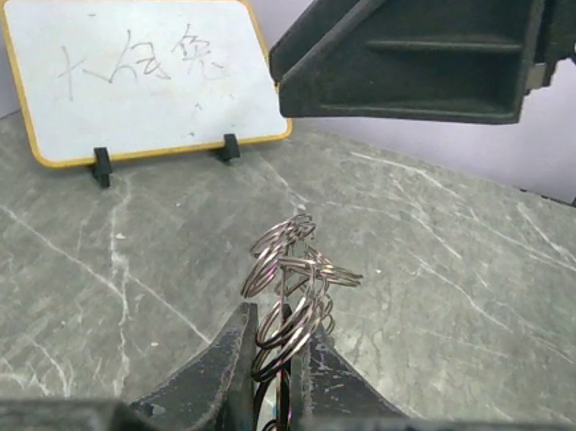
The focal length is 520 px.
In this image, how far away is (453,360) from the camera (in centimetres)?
42.2

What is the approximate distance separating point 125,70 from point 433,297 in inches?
16.67

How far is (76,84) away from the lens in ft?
1.912

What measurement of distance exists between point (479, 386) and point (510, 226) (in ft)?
0.843

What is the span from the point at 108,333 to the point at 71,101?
288mm

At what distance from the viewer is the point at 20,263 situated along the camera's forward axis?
458 millimetres

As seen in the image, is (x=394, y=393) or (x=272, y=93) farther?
(x=272, y=93)

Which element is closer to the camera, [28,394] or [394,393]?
[28,394]

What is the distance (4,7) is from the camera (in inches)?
22.96

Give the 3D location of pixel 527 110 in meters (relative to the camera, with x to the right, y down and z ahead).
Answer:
(0.317, -0.138, 0.687)

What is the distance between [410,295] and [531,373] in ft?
0.405

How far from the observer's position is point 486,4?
0.170 m

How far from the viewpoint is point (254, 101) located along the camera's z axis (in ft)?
2.171

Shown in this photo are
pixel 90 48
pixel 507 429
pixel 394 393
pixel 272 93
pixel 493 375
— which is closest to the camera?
pixel 507 429

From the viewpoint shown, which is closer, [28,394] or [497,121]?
[497,121]

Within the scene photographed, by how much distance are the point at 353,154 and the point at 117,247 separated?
0.342 meters

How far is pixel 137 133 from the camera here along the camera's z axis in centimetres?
58.9

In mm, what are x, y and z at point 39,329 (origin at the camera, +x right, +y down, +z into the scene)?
(-193, 89, 401)

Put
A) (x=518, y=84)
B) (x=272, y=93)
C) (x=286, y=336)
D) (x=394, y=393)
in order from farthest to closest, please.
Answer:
(x=272, y=93), (x=394, y=393), (x=518, y=84), (x=286, y=336)

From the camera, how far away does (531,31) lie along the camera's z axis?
16.4cm

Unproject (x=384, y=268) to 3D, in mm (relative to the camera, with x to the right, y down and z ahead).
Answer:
(96, 53, 511)

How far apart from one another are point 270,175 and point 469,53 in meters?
0.458

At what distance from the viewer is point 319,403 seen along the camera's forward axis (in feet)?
0.256
